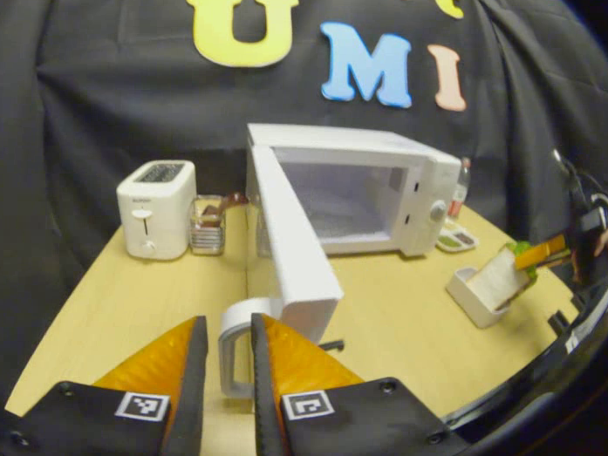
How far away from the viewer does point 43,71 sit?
0.42m

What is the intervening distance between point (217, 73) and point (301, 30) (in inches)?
13.02

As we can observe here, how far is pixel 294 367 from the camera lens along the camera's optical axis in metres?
0.10

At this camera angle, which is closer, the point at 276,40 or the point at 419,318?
the point at 419,318

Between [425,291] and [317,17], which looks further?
[317,17]

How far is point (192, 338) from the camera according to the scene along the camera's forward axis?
108 millimetres

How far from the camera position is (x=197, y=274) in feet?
1.68

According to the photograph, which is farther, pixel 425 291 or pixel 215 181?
pixel 215 181

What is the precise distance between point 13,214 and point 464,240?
51.33 inches

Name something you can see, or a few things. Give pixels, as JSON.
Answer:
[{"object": "white tray", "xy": [470, 301]}]

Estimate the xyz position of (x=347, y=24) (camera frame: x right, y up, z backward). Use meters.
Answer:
(0.212, 0.749, -0.699)

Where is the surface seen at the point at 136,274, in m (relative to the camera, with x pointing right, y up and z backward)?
(-0.318, -0.112, -0.466)

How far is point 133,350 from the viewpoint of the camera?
31.4cm

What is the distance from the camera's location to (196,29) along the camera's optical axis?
565mm

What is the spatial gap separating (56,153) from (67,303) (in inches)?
23.75

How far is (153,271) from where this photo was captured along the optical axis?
48.6 cm

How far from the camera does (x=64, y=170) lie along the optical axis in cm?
62.1

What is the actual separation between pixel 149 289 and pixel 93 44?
0.79 metres
